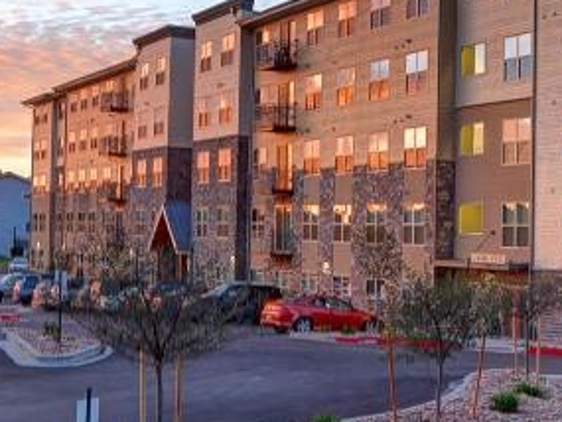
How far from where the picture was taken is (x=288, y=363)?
29790 mm

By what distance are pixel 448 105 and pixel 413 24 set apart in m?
4.31

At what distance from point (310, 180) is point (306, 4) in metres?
8.47

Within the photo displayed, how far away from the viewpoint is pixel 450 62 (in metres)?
48.5

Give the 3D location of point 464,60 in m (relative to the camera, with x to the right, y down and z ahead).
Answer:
(7.22, -5.99, 47.95)

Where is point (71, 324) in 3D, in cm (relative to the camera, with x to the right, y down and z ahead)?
(-709, 389, 4439)

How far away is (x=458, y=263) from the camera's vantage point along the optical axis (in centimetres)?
4747

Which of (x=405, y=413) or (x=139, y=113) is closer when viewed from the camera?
(x=405, y=413)

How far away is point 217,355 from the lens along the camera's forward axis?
101 ft

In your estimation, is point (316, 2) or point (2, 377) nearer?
point (2, 377)

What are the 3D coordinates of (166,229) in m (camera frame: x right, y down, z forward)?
(-6.31, 1.02, 71.05)

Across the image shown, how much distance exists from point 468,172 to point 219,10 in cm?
2521

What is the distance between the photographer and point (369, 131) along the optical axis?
53968mm

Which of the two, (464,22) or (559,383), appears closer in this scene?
(559,383)

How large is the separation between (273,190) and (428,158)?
13.8m

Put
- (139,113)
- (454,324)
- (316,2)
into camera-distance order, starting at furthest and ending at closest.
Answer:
(139,113) > (316,2) > (454,324)

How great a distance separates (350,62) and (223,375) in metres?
30.9

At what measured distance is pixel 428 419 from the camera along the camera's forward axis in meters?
19.6

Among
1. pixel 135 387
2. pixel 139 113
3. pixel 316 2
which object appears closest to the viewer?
pixel 135 387

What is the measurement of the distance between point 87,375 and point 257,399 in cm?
549

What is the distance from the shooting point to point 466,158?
157ft

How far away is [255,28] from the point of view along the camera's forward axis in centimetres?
6530

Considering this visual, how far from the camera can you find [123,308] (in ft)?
46.7
